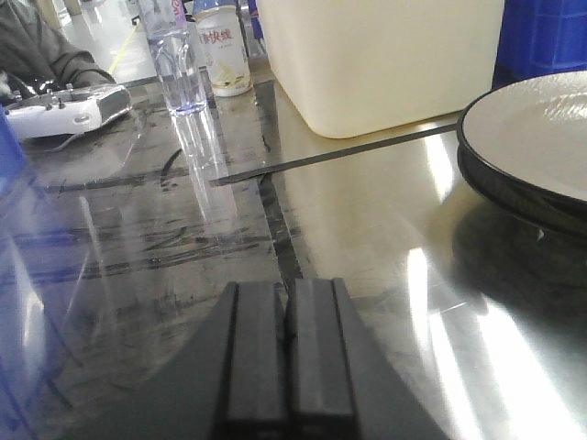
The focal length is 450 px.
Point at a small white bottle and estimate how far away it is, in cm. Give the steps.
Pixel: (216, 20)
Endpoints: (204, 50), (243, 41)
Size in pixels = sqrt((243 - 204)^2 + (50 - 41)^2) = 40 px
True size: about 6.0 cm
Depth = focal length * true size / size in pixels = 450 * 6.0 / 40 = 67.5 cm
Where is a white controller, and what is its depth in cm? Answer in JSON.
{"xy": [71, 110], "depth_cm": 60.8}
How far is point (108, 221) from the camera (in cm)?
45.3
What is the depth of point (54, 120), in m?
0.610
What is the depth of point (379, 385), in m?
0.075
